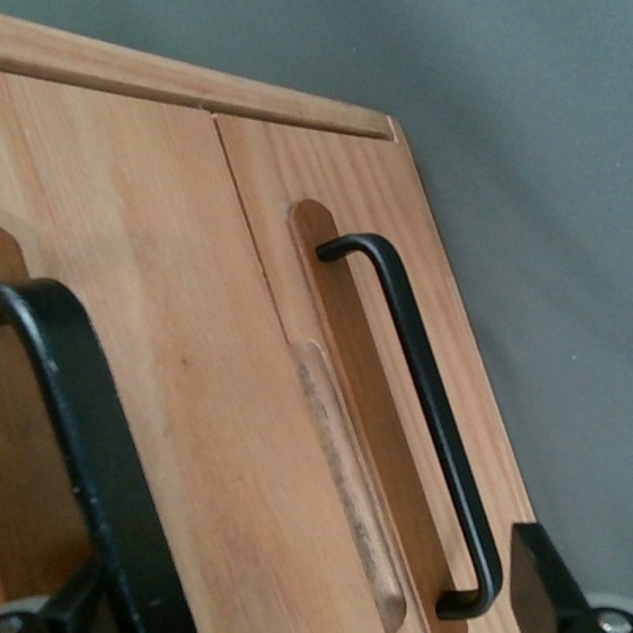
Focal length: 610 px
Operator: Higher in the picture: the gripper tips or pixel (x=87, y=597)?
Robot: The gripper tips are higher in the picture.
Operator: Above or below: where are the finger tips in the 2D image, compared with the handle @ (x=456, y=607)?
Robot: The finger tips appear above the handle @ (x=456, y=607) in the 2D image.
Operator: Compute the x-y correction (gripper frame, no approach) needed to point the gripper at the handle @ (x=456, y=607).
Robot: Correction is 1.8 in to the right and 2.8 in down.
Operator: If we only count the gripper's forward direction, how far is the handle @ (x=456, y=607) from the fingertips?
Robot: Approx. 3.1 in.
